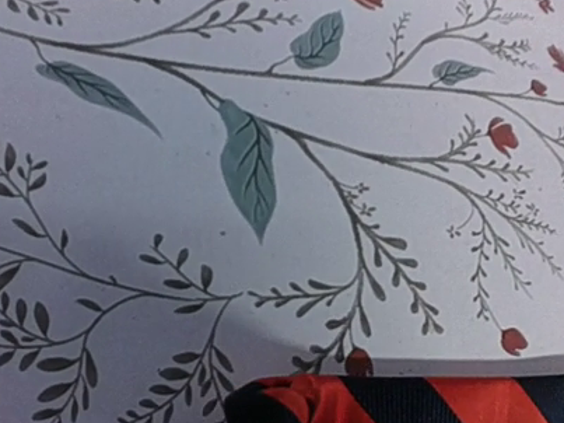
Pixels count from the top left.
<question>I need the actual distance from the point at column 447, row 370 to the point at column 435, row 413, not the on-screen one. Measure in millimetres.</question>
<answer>They're about 14 millimetres apart.</answer>
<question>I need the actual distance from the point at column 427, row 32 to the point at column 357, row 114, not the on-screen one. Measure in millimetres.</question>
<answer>They're about 55 millimetres apart.</answer>
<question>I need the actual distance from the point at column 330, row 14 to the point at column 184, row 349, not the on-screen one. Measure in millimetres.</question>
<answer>They're about 119 millimetres apart.</answer>
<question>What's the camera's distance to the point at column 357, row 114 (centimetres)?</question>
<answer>That's 14.5 centimetres.</answer>
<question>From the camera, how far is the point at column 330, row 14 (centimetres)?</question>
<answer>About 15.6 centimetres.</answer>
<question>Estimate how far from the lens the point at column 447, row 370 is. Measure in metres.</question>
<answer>About 0.128 metres from the camera.</answer>
